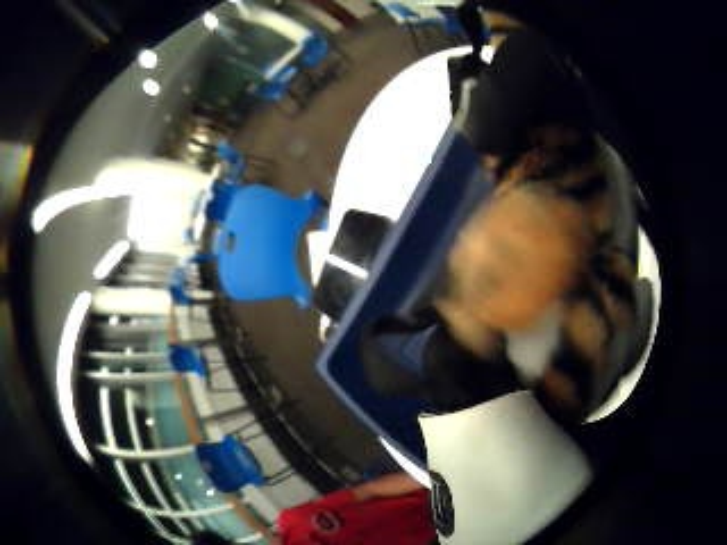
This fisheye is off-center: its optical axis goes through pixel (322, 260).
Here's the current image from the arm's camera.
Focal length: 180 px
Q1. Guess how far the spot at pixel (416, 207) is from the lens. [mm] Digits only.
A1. 146

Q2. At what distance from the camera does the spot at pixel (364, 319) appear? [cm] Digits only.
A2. 18.9

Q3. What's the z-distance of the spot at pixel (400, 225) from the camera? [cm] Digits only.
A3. 15.3

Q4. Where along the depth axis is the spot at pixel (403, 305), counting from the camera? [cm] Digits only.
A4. 22.1

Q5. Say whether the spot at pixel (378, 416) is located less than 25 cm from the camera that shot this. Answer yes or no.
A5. yes

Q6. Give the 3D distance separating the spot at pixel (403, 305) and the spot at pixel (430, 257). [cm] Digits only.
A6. 7.3

